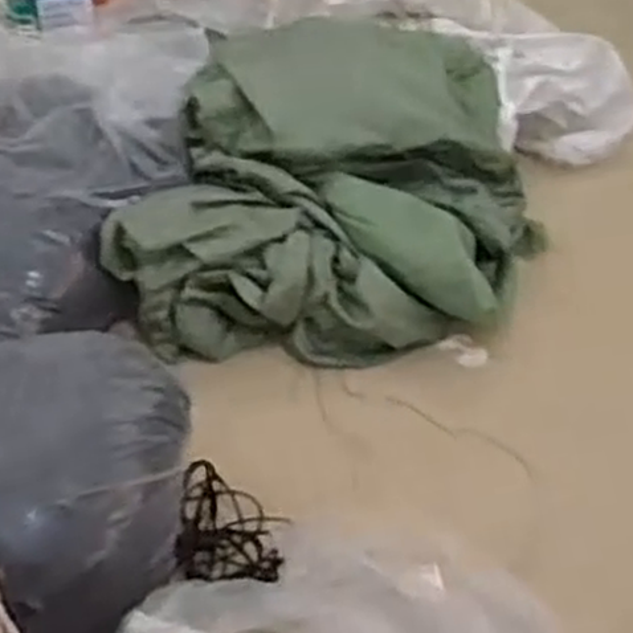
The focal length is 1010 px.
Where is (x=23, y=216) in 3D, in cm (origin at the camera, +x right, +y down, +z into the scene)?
(-35.9, -12.7, 130.2)

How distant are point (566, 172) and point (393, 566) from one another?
84.7 cm

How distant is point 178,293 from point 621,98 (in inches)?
34.85

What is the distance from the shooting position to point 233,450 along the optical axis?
4.082 ft

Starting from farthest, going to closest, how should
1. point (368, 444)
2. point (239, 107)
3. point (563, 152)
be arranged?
point (563, 152) > point (239, 107) > point (368, 444)

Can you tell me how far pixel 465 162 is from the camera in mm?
1477

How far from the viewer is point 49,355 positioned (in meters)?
1.107

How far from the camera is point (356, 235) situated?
1.388 metres

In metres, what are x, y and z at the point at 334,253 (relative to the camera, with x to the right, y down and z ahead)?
(0.025, -0.086, 1.360)

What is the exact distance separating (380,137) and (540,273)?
0.479 meters

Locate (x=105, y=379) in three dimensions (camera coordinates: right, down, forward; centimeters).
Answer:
(-21.5, 6.2, 109.4)

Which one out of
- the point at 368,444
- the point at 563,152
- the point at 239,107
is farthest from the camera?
the point at 563,152

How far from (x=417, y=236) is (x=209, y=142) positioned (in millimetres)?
325

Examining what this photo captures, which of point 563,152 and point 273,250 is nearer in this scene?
point 273,250

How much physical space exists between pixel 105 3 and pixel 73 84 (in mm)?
694

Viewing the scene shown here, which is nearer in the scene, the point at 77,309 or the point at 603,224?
the point at 77,309

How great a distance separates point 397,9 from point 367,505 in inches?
37.15

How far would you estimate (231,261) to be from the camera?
132.5 cm

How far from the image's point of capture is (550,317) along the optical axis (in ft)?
5.939

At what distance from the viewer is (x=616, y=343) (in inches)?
68.43

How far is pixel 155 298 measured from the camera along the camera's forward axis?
1.337 meters

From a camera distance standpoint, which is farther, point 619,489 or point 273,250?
point 619,489

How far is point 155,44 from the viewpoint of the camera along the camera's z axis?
145.9 centimetres
